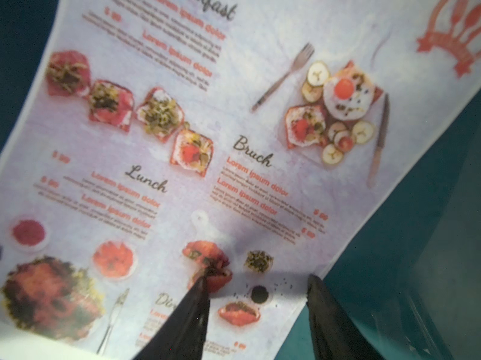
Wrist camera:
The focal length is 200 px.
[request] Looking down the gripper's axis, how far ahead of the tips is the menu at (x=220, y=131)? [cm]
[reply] 1.1
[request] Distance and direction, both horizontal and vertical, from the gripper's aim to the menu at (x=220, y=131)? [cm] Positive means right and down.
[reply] -1.4, -6.8
